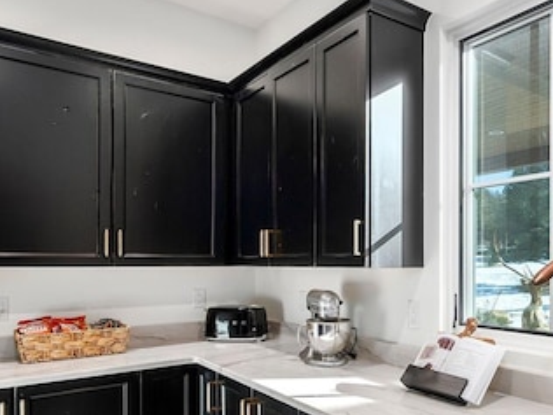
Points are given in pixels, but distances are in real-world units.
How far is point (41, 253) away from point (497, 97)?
228 centimetres

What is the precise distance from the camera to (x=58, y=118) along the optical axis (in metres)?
2.81

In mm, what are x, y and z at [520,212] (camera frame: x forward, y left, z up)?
(1778, -949, -16)

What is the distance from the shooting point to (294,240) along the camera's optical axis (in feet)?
8.19

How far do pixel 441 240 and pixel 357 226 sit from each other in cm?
37

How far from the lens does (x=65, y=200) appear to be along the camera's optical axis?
110 inches

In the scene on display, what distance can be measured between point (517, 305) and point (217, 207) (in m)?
1.92

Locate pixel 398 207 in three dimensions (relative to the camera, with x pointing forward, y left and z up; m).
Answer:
(2.05, -0.52, 0.00)

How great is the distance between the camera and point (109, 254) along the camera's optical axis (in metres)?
2.85

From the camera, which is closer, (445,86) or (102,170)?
(445,86)

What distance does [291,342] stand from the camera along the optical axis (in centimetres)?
298

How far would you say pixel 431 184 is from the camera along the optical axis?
207 centimetres

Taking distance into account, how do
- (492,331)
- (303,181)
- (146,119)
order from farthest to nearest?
1. (146,119)
2. (303,181)
3. (492,331)

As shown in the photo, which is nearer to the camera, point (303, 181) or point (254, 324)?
point (303, 181)

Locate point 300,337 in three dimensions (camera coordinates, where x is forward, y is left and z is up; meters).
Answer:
(2.84, -0.15, -0.76)

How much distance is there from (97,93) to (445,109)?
1.83 m

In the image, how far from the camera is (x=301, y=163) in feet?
8.13

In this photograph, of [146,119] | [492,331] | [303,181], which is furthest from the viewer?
[146,119]

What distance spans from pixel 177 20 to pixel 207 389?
92.1 inches

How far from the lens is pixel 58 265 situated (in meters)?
2.75

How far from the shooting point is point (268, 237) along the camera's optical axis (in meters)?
2.74

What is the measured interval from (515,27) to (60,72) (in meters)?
2.19

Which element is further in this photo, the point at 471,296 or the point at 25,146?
the point at 25,146
